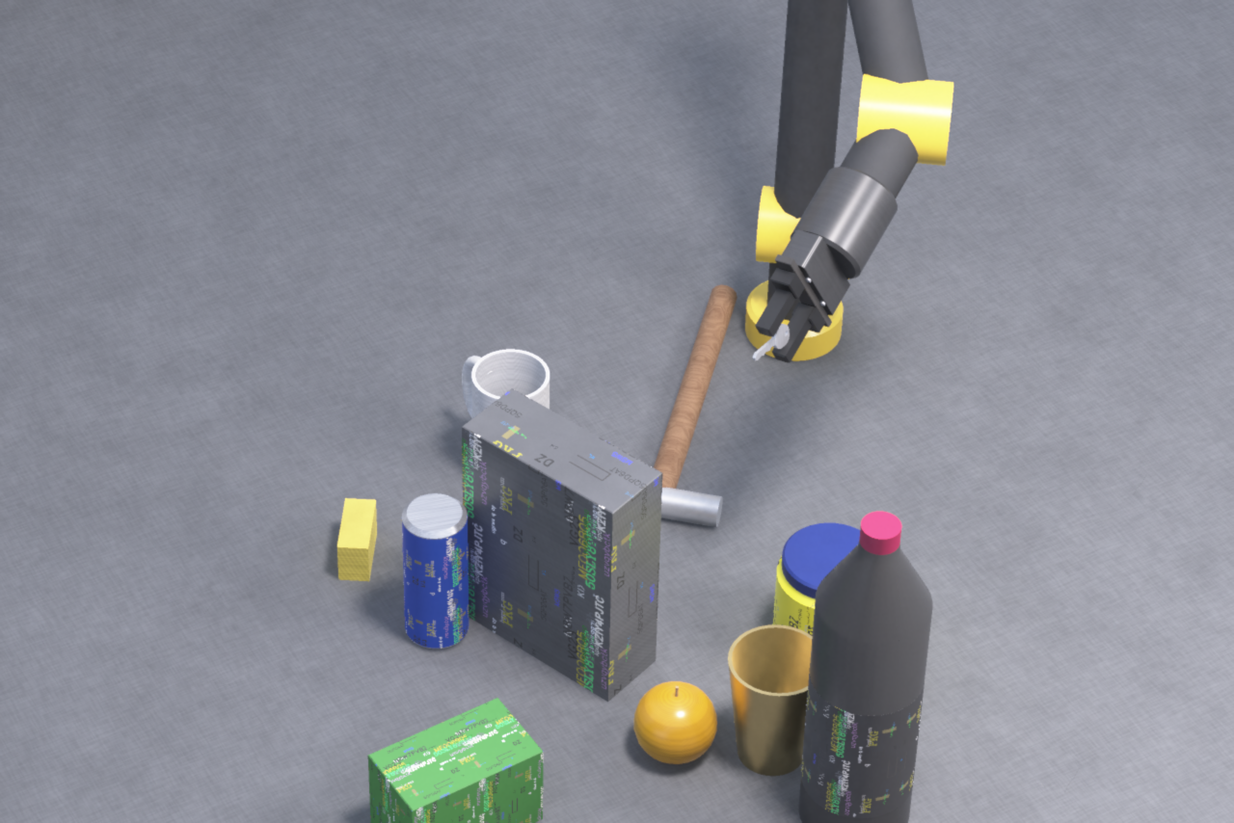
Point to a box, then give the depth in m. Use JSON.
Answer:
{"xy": [562, 543], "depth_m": 2.747}

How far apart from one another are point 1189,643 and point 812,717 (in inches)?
16.15

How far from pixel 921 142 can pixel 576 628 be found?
0.48 meters

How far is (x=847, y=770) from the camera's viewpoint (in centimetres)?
264.6

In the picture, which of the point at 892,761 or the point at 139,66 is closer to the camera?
the point at 892,761

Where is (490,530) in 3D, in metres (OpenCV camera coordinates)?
(-0.103, 0.097, 2.804)

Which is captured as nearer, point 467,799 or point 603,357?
point 467,799

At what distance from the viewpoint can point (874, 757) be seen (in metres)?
2.63

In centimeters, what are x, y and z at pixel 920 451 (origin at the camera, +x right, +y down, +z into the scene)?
(26.8, 3.5, 305.9)

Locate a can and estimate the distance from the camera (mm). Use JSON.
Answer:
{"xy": [435, 570], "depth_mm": 2799}

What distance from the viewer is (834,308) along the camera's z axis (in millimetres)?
2764

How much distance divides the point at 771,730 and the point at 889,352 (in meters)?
0.55

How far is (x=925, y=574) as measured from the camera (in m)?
2.94

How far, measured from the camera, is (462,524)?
278.6 centimetres

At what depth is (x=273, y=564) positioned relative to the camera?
2936 millimetres

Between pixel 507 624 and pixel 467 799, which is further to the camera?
pixel 507 624

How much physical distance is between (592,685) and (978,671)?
1.051ft

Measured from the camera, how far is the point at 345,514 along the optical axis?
2.93 metres

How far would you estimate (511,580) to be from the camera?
2.82 meters
